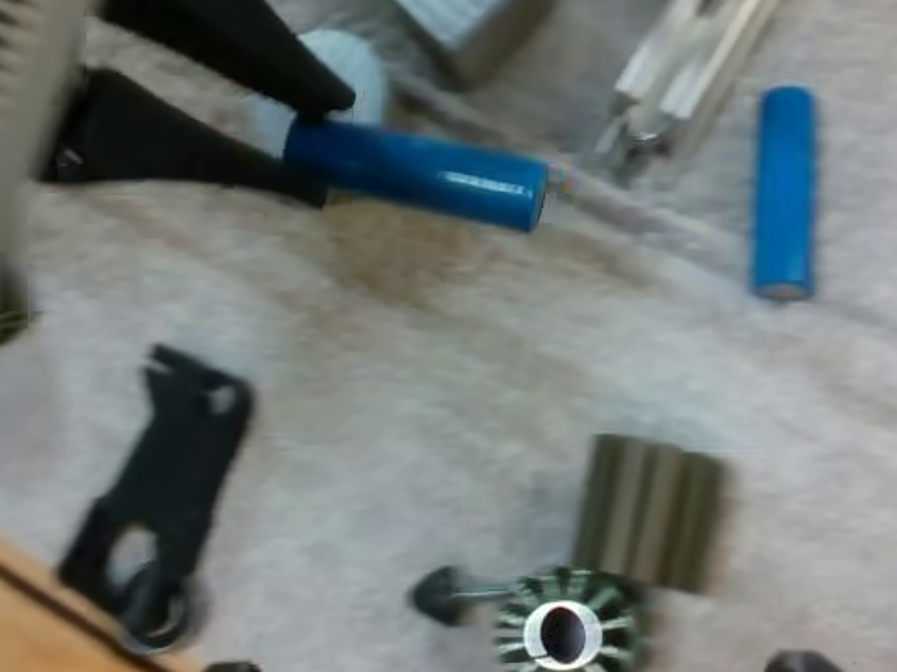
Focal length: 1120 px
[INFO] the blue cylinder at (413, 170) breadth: 1.7 cm
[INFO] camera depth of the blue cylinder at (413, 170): 27.2 cm
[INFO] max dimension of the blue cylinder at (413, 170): 6.6 cm
